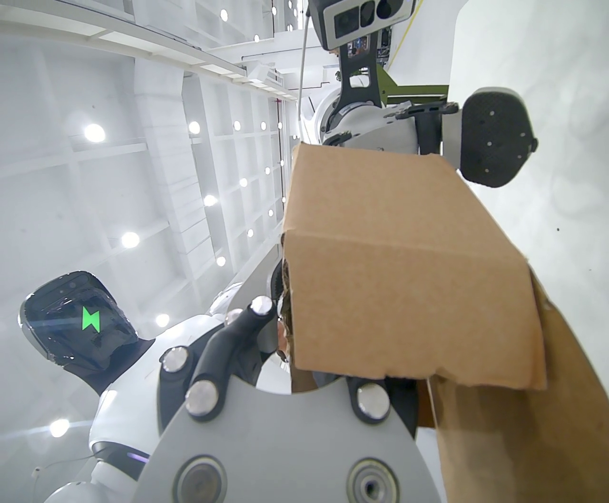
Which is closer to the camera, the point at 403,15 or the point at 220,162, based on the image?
the point at 403,15

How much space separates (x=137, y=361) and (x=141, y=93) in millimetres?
4746

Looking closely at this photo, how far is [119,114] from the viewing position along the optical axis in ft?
11.183

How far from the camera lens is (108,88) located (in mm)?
3203

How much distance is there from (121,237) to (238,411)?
4736 mm

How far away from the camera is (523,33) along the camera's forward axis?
0.247m

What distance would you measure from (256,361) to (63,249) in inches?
172.27

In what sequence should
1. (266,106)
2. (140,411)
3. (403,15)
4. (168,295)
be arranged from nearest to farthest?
1. (403,15)
2. (140,411)
3. (168,295)
4. (266,106)

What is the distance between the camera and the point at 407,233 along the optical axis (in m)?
0.068

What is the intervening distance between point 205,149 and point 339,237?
538.6cm

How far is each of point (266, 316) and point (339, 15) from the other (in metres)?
0.179

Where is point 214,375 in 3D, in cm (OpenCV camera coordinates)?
(-2.4, 3.8, 6.0)

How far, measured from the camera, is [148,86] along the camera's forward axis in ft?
11.801

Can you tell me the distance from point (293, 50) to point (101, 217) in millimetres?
4537

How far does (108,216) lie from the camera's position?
11.471 ft

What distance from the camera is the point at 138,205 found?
3910 mm

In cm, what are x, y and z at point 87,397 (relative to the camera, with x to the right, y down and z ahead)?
(-289.0, 216.8, 270.2)

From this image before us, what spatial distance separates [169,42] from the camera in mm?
3243

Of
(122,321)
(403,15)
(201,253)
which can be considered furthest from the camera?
(201,253)

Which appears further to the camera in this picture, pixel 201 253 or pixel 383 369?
pixel 201 253

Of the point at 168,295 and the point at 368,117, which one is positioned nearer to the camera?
the point at 368,117

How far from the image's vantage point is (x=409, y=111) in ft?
0.517

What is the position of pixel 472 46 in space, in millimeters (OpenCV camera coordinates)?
(309, -343, 374)
